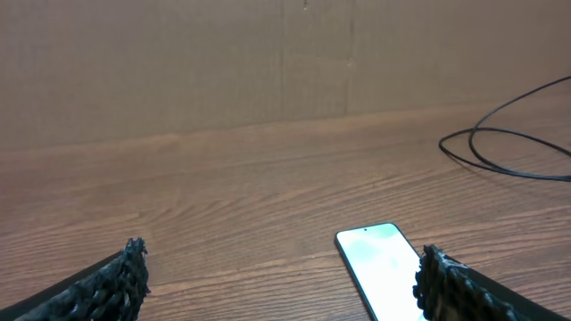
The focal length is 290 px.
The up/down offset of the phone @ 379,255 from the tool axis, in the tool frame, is 14.9cm down.
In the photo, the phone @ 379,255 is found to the right of the gripper.
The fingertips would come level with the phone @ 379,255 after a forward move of 15.7cm.
